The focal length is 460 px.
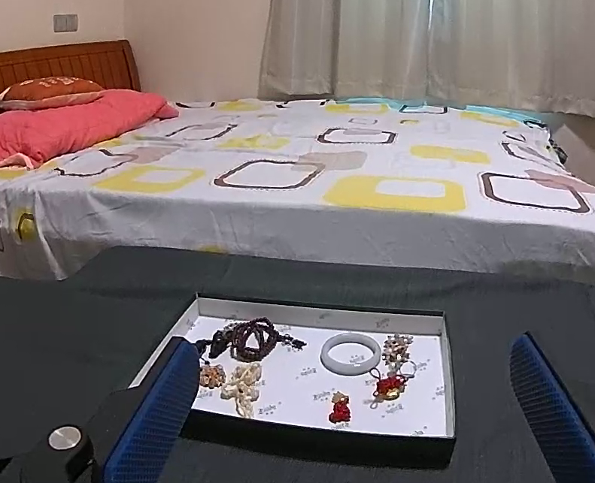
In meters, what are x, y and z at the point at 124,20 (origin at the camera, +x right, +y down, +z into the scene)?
(-1.035, -1.249, 2.317)

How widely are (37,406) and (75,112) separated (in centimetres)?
134.7

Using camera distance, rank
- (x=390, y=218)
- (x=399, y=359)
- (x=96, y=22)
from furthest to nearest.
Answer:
(x=96, y=22) → (x=390, y=218) → (x=399, y=359)

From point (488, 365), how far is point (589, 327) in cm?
19.6

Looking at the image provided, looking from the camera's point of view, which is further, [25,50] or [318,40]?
[318,40]

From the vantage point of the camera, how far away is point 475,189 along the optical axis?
0.87 meters

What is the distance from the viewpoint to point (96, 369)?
0.52 m

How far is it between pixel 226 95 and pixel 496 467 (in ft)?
7.44

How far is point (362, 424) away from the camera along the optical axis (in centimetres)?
42.9

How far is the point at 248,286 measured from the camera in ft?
2.37

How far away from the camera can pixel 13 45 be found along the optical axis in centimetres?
164.4

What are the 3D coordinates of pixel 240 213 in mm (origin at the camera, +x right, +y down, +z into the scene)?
(-107, -51, 854)

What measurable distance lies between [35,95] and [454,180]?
1.46 meters

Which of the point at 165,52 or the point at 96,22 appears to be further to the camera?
the point at 165,52

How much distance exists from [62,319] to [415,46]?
5.934ft

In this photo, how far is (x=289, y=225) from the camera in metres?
0.82

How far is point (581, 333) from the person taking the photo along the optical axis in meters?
0.54

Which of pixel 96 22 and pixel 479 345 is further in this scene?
pixel 96 22

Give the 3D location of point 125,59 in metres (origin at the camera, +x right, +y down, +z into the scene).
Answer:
(-0.999, -1.009, 2.350)

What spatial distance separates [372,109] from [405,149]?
2.598 ft

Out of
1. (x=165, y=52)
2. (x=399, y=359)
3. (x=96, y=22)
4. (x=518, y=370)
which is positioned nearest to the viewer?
(x=518, y=370)

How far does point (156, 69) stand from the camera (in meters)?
2.38

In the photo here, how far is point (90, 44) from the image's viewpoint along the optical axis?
2076mm
